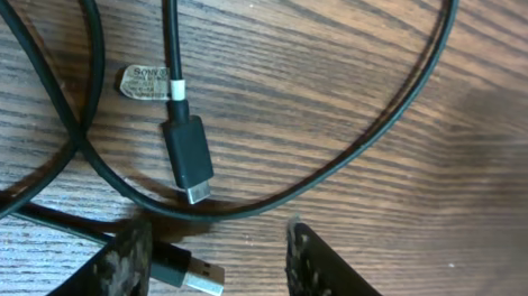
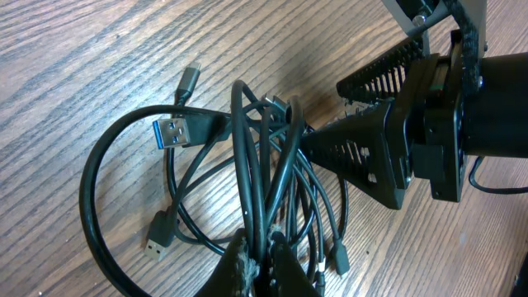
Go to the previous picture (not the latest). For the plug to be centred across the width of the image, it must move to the right.
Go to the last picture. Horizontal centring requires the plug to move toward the right.
